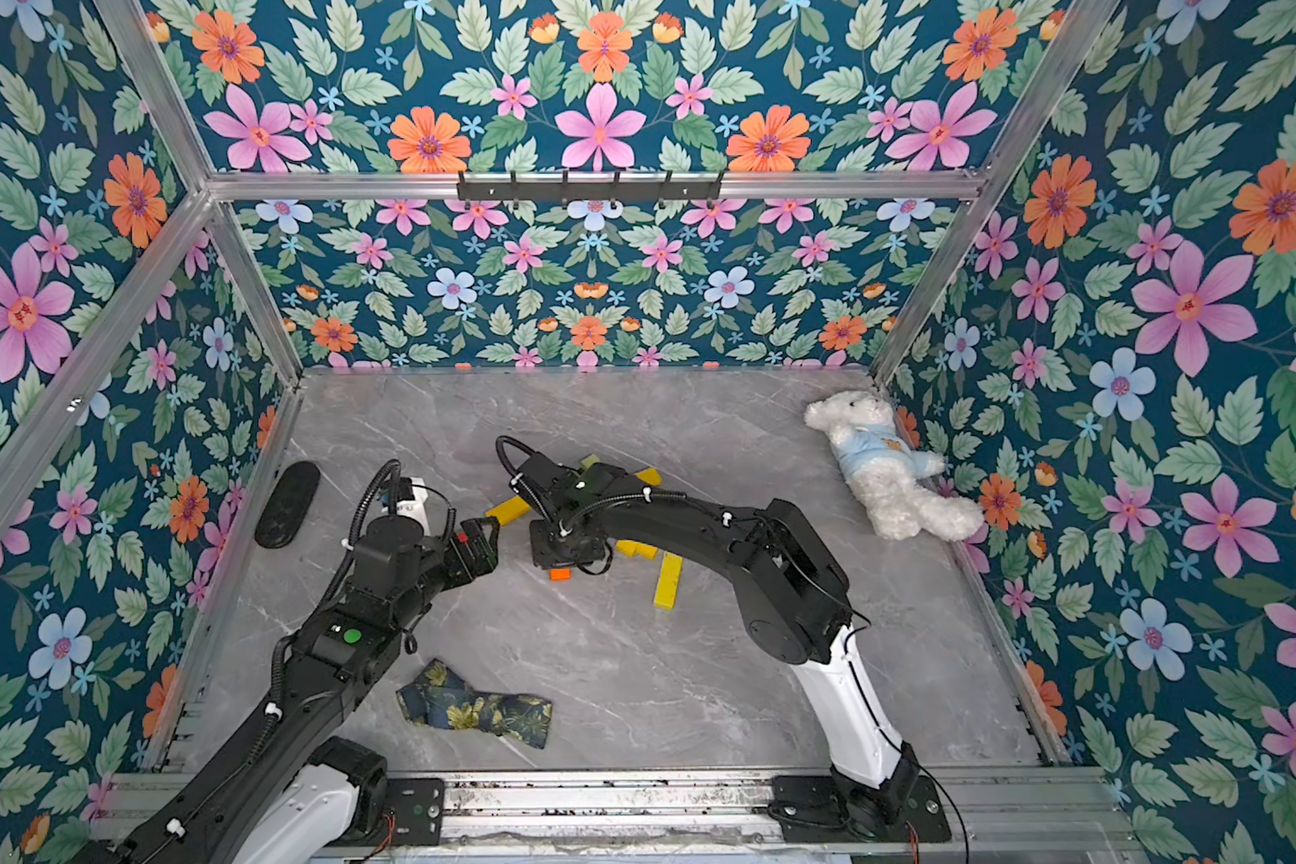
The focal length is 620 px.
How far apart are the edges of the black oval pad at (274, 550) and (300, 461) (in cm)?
16.7
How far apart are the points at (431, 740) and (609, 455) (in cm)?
53.1
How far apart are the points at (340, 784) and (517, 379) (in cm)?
76.1
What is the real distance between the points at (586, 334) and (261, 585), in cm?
70.9
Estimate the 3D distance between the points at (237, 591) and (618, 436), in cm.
67.3
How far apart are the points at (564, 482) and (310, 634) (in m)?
0.335
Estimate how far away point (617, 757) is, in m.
0.798
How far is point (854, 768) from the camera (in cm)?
63.1
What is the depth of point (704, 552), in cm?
58.2
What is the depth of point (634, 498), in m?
0.650
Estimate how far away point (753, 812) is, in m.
0.764
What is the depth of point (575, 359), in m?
1.244
